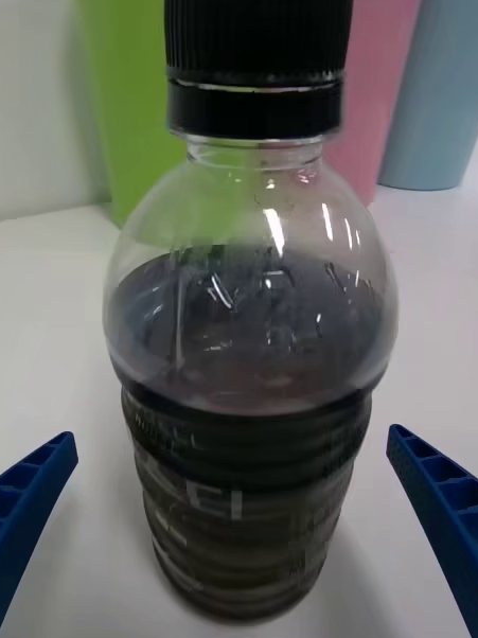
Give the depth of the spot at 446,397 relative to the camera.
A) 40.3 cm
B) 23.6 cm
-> B
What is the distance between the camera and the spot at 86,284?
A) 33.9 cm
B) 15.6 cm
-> A
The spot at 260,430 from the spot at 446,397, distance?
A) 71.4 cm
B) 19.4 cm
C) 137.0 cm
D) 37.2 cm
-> B
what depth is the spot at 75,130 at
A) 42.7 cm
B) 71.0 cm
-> A
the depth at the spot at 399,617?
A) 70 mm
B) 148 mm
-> B
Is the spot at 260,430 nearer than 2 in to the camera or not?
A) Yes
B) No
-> B
